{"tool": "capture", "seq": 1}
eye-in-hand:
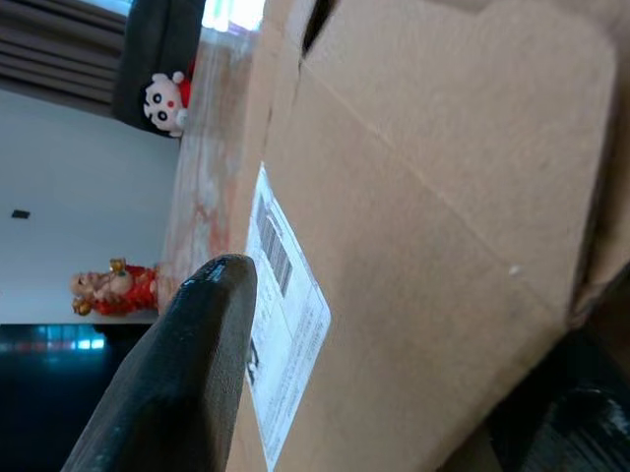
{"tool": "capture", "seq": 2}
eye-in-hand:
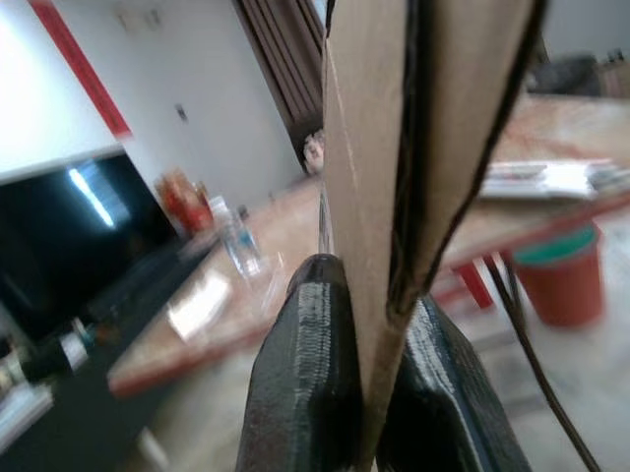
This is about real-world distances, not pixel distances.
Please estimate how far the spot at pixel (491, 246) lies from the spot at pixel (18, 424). 1164 millimetres
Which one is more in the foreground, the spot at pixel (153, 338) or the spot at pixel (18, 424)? the spot at pixel (153, 338)
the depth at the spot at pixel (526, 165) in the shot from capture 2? 503 millimetres
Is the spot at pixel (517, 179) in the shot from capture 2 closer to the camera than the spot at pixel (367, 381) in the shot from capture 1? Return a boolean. false
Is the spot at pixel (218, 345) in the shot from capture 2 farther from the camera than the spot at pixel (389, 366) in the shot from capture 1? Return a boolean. true
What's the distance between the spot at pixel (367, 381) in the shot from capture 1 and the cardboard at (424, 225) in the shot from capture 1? 37 millimetres
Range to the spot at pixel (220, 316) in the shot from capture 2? 606 millimetres
